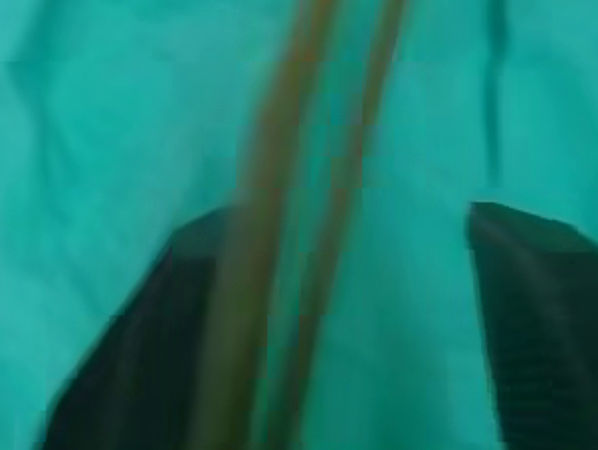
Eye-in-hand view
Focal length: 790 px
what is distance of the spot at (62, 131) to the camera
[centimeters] 21.6 cm
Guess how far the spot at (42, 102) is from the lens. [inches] 8.7 in
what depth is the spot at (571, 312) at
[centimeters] 7.5 cm
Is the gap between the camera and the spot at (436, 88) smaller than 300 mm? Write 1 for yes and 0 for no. 1
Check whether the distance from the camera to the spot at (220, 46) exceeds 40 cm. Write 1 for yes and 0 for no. 0
